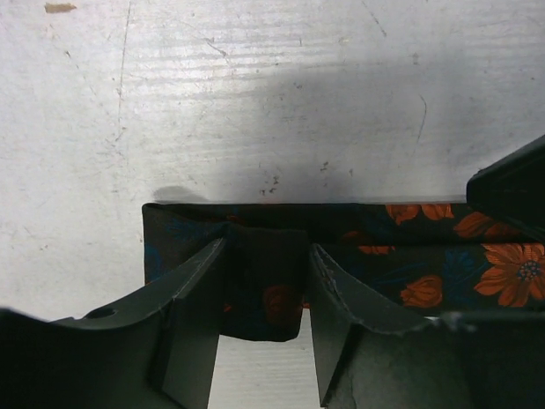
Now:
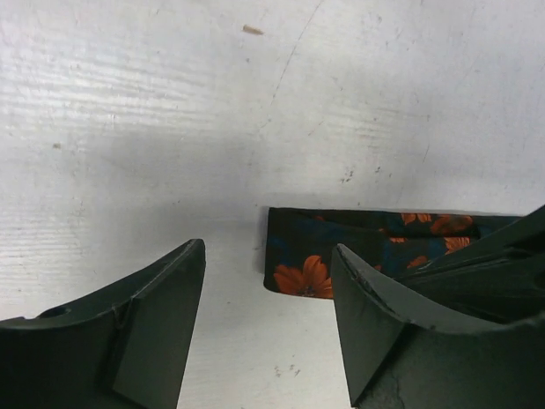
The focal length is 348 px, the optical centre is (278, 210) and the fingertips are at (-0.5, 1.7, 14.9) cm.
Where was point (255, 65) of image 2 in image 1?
[80, 56]
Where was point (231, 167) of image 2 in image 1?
[95, 199]
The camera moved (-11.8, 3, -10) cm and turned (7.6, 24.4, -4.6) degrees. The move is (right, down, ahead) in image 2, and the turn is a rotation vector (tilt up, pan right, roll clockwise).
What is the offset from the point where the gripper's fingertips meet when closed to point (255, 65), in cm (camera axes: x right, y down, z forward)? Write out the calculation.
Same point in image 1: (80, 56)
Lens distortion: small
With the camera's turn undone = (80, 56) rotated by (-7.6, -24.4, 4.6) degrees = (-153, 27)
Parallax in x = -153 - 255 = -408 px
Pixels from centre = -153 - 278 = -431 px
Depth = (focal length * move right - pixels from centre * move ahead) / parallax = (348 * (-11.8) - (-431) * (-10)) / (-408) = (-4106.4 - 4310) / (-408) = -8416.4 / (-408) = 20.6 cm
Right of the camera = (x - centre x) * depth / focal length = (255 - 278) * 20.6 / 348 = -1.4 cm
Down from the camera = (y - centre y) * depth / focal length = (65 - 210) * 20.6 / 348 = -8.6 cm
Offset = (right, down, depth) - fingertips = (-1.4, -8.6, 20.6) - (-0.5, 1.7, 14.9) = (-0.9, -10.3, 5.7) cm
Is that point where the fingertips would close? no
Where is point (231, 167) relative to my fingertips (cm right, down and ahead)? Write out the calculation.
Same point in image 1: (95, 199)
Lens distortion: small
With the camera's turn undone = (95, 199) rotated by (-7.6, -24.4, 4.6) degrees = (-170, 222)
Parallax in x = -170 - 231 = -401 px
Pixels from centre = -170 - 278 = -448 px
Depth = (focal length * move right - pixels from centre * move ahead) / parallax = (348 * (-11.8) - (-448) * (-10)) / (-401) = (-4106.4 - 4480) / (-401) = -8586.4 / (-401) = 21.4 cm
Right of the camera = (x - centre x) * depth / focal length = (231 - 278) * 21.4 / 348 = -2.9 cm
Down from the camera = (y - centre y) * depth / focal length = (167 - 210) * 21.4 / 348 = -2.6 cm
Offset = (right, down, depth) - fingertips = (-2.9, -2.6, 21.4) - (-0.5, 1.7, 14.9) = (-2.4, -4.3, 6.5) cm
Is that point where the fingertips would close? no
